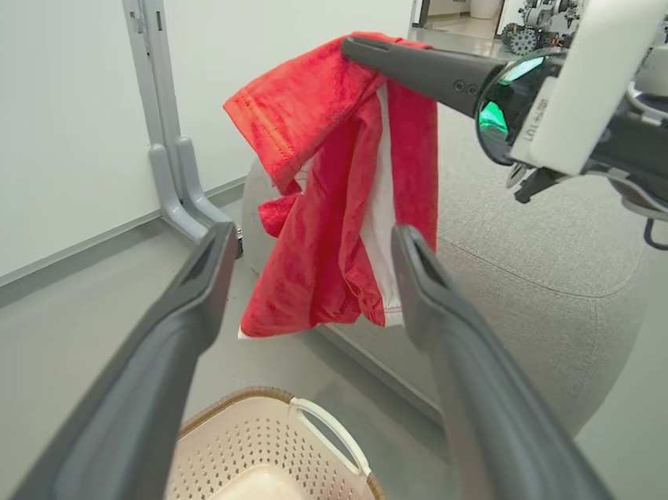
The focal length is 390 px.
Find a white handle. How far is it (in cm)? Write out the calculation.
Pixel: (359, 468)
Edges: (295, 397), (370, 472)
Span in the image = √((370 − 295)² + (472 − 397)²) = 106 px
Actual span ≈ 10.7 cm
Distance from the camera = focal length × actual span / span in the image = 390 × 10.7 / 106 = 39.4 cm
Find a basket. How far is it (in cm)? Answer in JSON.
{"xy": [257, 464], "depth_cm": 50.8}
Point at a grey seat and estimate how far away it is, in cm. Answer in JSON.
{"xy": [541, 258], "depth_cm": 39.7}
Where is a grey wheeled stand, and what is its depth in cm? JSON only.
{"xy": [186, 207], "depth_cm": 94.1}
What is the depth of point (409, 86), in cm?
19.4
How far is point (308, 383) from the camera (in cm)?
63.7
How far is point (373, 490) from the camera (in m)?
0.383
